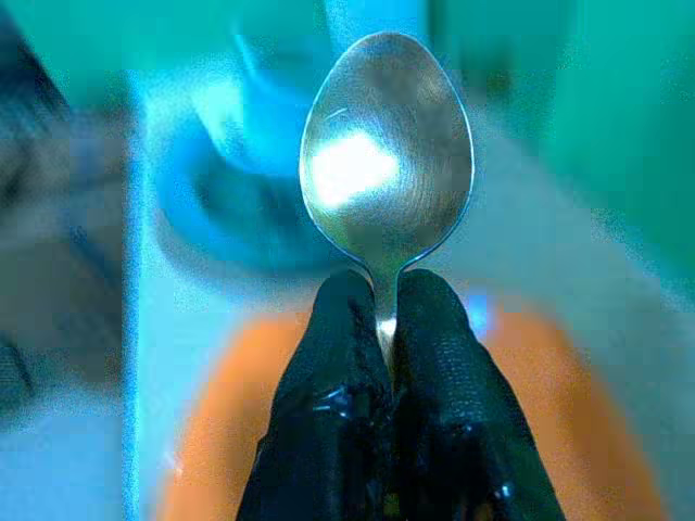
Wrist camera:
From the viewpoint of this photo, the orange bowl at (x=218, y=435) is twenty-one centimetres away.
From the viewpoint of this photo, the spoon at (x=384, y=163) is eleven centimetres away.
From the viewpoint of this photo, pixel (x=411, y=224) is eleven centimetres away.
From the viewpoint of this photo, pixel (x=134, y=279) is twenty-eight centimetres away.
